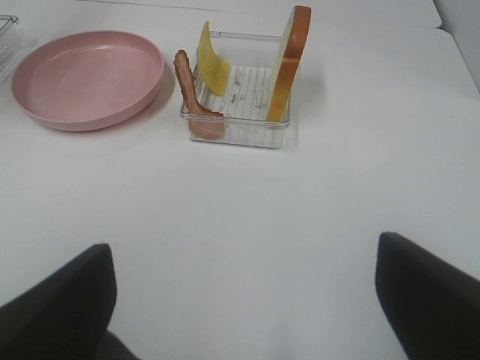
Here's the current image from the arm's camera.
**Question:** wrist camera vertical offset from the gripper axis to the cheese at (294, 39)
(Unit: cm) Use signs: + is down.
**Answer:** -5.5

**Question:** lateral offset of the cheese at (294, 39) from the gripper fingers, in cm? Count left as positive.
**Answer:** -6.6

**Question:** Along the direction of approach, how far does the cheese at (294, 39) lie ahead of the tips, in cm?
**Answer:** 33.4

